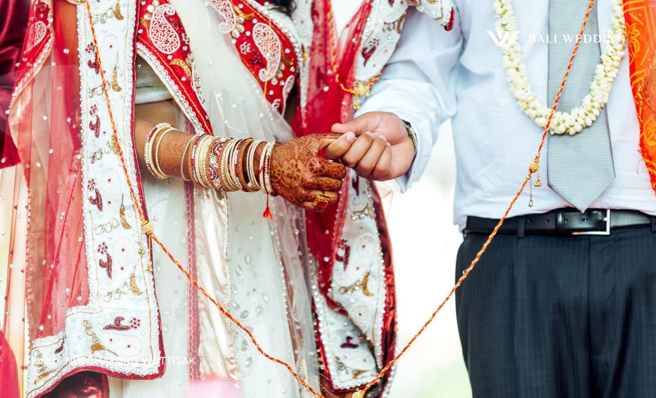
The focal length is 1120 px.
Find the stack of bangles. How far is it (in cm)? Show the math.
Location: (216, 162)
Endpoints: (146, 148), (270, 170)
Apparent span = sqrt((270 - 146)^2 + (170 - 148)^2) = 126 px
True span: about 17.1 cm
Depth = focal length * true span / apparent span = 1120 * 17.1 / 126 = 152.0 cm
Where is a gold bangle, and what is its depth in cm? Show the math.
Location: (150, 147)
Endpoints: (148, 170), (157, 124)
Apparent span = sqrt((157 - 148)^2 + (170 - 124)^2) = 47 px
True span: about 6.6 cm
Depth = focal length * true span / apparent span = 1120 * 6.6 / 47 = 157.3 cm
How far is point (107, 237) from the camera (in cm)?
153.7
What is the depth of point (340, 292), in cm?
170.7
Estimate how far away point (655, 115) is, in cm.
146.5
